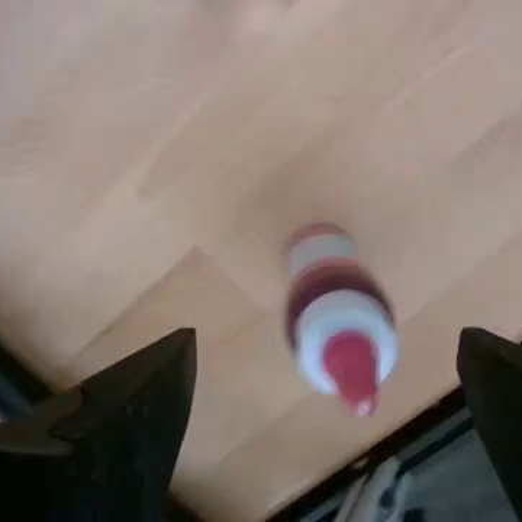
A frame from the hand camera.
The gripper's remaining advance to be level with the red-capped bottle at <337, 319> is 0.043 m.
